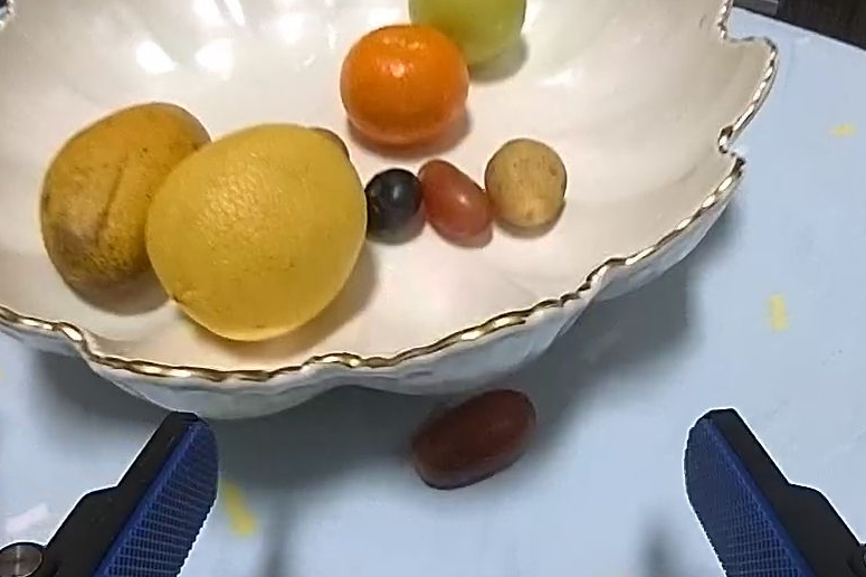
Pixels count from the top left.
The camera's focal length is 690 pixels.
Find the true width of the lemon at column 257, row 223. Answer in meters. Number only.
0.06

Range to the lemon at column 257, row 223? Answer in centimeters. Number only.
16

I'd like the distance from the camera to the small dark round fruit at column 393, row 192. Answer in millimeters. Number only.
209

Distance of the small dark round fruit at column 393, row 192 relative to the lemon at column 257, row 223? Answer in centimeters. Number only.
6

